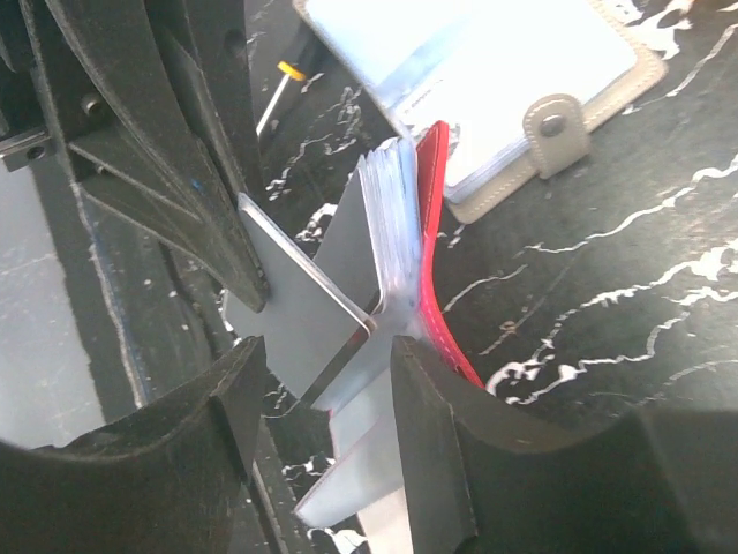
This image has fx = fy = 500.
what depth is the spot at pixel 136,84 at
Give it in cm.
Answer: 12.1 cm
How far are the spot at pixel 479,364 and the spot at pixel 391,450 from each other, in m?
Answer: 0.103 m
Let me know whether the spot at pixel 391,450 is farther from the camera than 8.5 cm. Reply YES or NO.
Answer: YES
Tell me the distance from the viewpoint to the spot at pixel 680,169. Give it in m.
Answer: 0.212 m
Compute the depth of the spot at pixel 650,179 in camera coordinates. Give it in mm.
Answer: 217 mm
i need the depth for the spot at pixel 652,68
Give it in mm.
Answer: 216 mm
